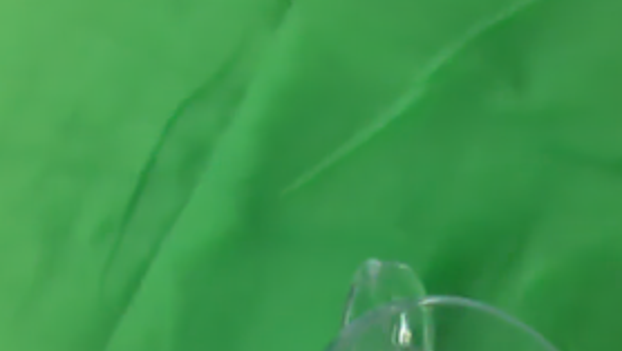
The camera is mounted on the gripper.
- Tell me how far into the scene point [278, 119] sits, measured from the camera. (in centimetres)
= 38.9
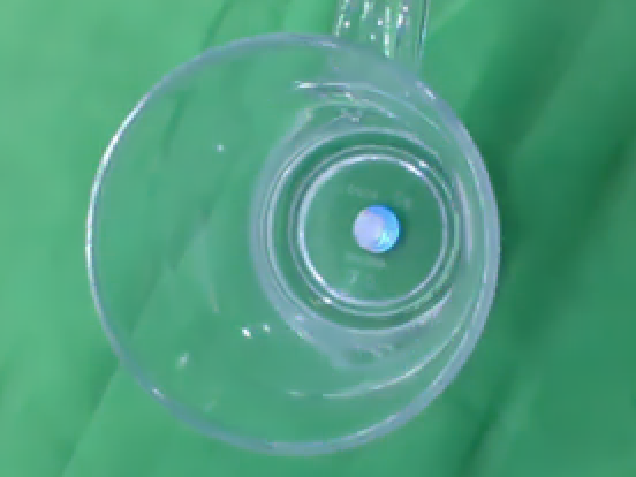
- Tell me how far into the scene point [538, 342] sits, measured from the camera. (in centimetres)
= 34.0
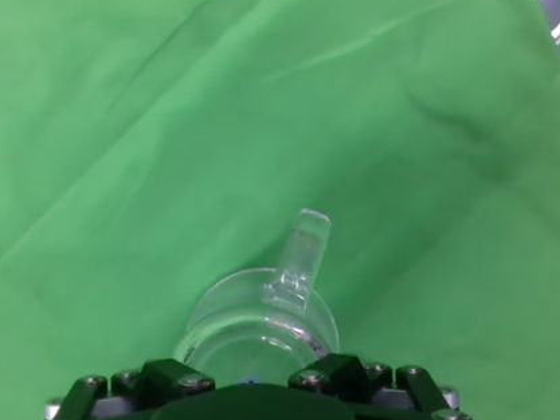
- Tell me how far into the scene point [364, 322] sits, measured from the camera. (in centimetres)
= 44.7
